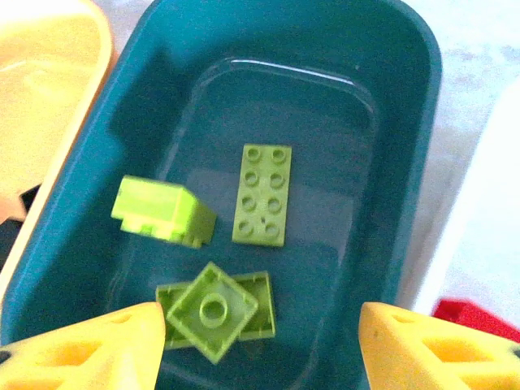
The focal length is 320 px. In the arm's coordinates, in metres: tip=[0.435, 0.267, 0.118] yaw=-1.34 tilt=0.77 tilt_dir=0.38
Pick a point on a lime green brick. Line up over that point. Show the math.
Lime green brick: at (214, 310)
Where the gripper would land: (285, 309)
Gap right in the picture ≈ -0.031 m
Gap up in the picture ≈ 0.001 m
Picture right, in the arm's axes = (cos(yaw), sin(yaw)) = (cos(-1.34), sin(-1.34)) = (0.229, -0.973)
Picture up, in the arm's axes = (-sin(yaw), cos(yaw)) = (0.973, 0.229)
Move = gap right × picture right + gap up × picture up = -0.031 × (0.229, -0.973) + 0.001 × (0.973, 0.229) = (-0.006, 0.030) m
Target = tip + move = (0.435, 0.267) + (-0.006, 0.030) = (0.429, 0.297) m
Distance to move = √((-0.006)² + 0.030²) = 0.031 m
Lined up before moving (within 0.02 m)? 0.031 ≥ 0.02, so no
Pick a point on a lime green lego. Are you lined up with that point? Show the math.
Lime green lego: at (159, 210)
Where the gripper would land: (285, 309)
Gap right in the picture ≈ -0.052 m
Gap up in the picture ≈ 0.045 m
Picture right, in the arm's axes = (cos(yaw), sin(yaw)) = (cos(-1.34), sin(-1.34)) = (0.229, -0.973)
Picture up, in the arm's axes = (-sin(yaw), cos(yaw)) = (0.973, 0.229)
Move = gap right × picture right + gap up × picture up = -0.052 × (0.229, -0.973) + 0.045 × (0.973, 0.229) = (0.032, 0.061) m
Target = tip + move = (0.435, 0.267) + (0.032, 0.061) = (0.467, 0.328) m
Distance to move = √(0.032² + 0.061²) = 0.069 m
Lined up (within 0.02 m)? 0.069 ≥ 0.02, so no
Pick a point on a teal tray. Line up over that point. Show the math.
Teal tray: at (333, 80)
Where the gripper would land: (285, 309)
Gap right in the picture ≈ 0.039 m
Gap up in the picture ≈ 0.150 m
Picture right, in the arm's axes = (cos(yaw), sin(yaw)) = (cos(-1.34), sin(-1.34)) = (0.229, -0.973)
Picture up, in the arm's axes = (-sin(yaw), cos(yaw)) = (0.973, 0.229)
Move = gap right × picture right + gap up × picture up = 0.039 × (0.229, -0.973) + 0.150 × (0.973, 0.229) = (0.155, -0.004) m
Target = tip + move = (0.435, 0.267) + (0.155, -0.004) = (0.590, 0.263) m
Distance to move = √(0.155² + (-0.004)²) = 0.155 m
Lined up before moving (within 0.02 m)? 0.155 ≥ 0.02, so no
